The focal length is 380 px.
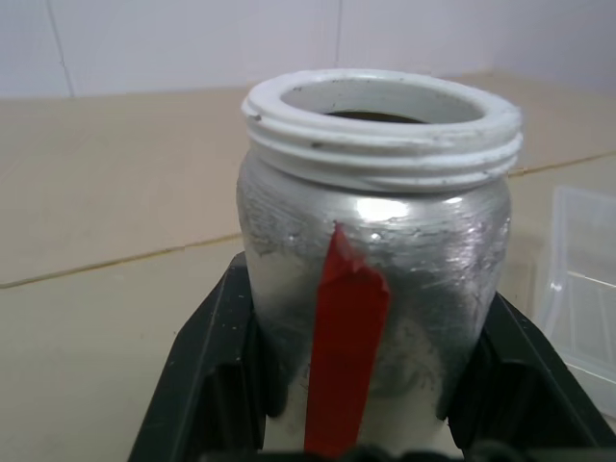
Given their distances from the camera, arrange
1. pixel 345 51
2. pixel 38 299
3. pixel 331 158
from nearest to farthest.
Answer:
pixel 331 158 < pixel 38 299 < pixel 345 51

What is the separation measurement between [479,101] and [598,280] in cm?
18.4

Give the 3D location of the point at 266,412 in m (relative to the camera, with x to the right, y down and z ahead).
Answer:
(-0.008, 0.034, 0.072)

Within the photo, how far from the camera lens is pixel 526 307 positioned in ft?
0.57

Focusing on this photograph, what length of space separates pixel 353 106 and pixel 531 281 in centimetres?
16.7

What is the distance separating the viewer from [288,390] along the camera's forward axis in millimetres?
67

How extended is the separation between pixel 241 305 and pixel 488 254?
0.137 feet

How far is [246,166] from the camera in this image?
61mm

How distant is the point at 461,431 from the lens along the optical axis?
68mm

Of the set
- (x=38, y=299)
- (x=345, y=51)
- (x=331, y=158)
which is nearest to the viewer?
(x=331, y=158)

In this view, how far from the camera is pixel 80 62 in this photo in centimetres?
48.6

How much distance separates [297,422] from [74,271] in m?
0.17

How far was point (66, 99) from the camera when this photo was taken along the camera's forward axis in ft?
1.65

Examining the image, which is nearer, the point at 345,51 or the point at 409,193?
the point at 409,193

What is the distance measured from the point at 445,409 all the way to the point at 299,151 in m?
0.05

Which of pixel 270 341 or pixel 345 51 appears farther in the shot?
pixel 345 51

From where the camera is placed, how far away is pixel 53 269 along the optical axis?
0.19 metres

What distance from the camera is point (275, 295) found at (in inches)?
2.36

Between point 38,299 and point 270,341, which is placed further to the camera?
point 38,299

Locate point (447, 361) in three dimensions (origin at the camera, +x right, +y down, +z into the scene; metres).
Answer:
(0.023, 0.021, 0.061)

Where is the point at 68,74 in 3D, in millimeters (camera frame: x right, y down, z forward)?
(-315, -209, 487)

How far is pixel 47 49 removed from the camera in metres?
0.47

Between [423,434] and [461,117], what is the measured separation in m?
0.06
